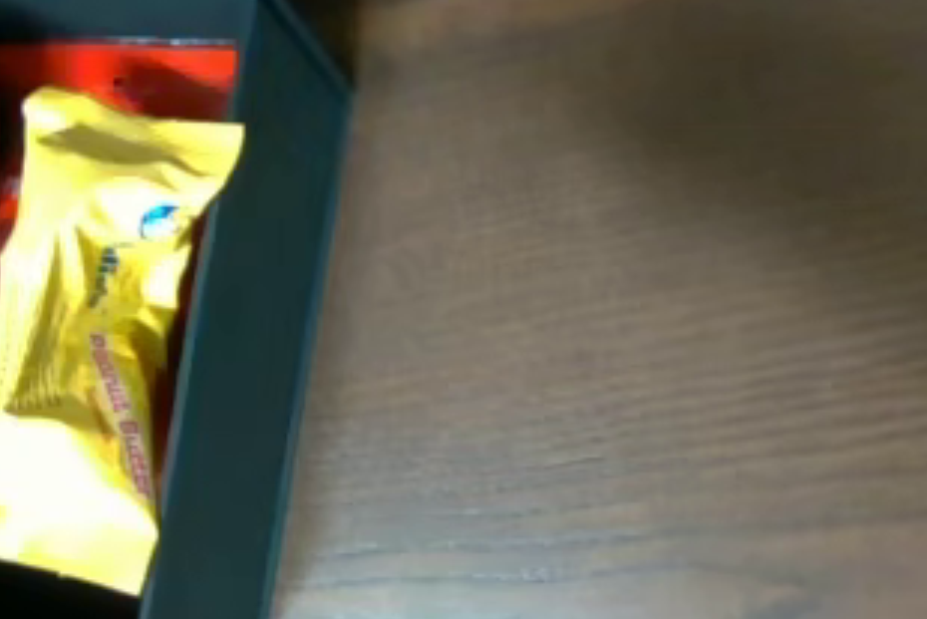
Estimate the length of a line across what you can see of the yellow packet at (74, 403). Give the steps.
Actual span ≈ 11.3 cm
Opposite edges: (41, 566), (134, 118)
Span in pixels = √((134 − 41)² + (566 − 118)²) = 458 px
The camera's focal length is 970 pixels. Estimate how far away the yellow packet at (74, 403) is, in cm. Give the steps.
Depth = focal length × actual span ÷ span in pixels = 970 × 11.3 ÷ 458 = 23.9 cm
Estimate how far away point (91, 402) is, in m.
0.231
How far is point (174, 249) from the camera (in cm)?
23.6
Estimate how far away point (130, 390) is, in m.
0.233
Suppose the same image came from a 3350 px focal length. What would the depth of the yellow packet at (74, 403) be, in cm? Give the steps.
Depth = focal length × actual span ÷ span in pixels = 3350 × 11.3 ÷ 458 = 82.7 cm
